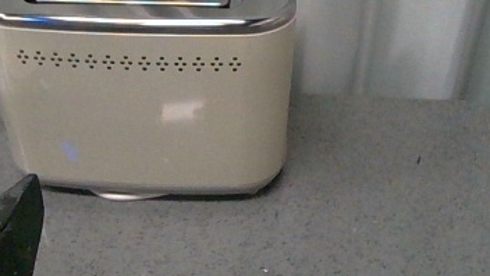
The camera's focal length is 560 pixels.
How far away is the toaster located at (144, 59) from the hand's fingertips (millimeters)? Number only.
315

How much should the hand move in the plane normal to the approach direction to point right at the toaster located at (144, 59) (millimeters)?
60 to the left and 131 down

